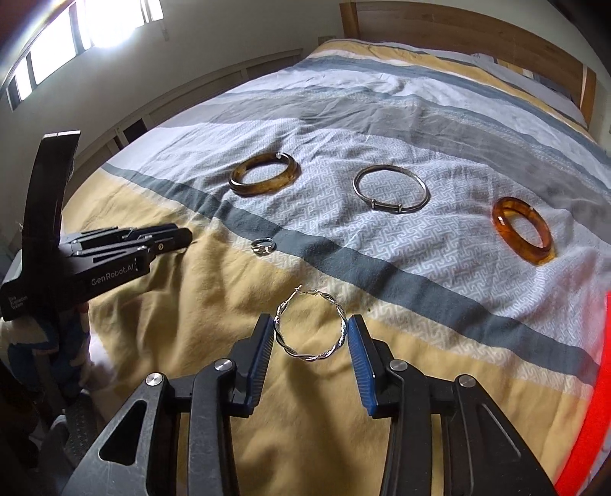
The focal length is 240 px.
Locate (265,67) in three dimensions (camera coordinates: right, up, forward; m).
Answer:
(-0.331, 1.430, 1.287)

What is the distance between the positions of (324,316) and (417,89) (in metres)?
0.60

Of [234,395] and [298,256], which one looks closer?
[234,395]

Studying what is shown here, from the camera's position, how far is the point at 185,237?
18.2cm

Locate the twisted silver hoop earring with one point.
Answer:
[311,331]

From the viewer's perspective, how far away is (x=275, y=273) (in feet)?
0.52

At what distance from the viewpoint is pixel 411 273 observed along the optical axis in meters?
0.14

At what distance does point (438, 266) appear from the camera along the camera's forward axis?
140 millimetres

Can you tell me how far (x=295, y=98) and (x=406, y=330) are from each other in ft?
1.61

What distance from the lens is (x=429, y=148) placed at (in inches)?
9.10

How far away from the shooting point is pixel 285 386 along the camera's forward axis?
11.3 cm

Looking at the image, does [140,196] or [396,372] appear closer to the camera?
[396,372]

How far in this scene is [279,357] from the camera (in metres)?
0.12

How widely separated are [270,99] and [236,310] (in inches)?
20.19

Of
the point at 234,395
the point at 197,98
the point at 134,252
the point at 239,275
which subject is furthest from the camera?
the point at 197,98

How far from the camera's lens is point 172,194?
24.8cm

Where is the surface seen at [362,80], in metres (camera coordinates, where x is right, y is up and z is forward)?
(0.145, 0.504, 0.506)

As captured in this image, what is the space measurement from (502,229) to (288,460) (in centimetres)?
22.5
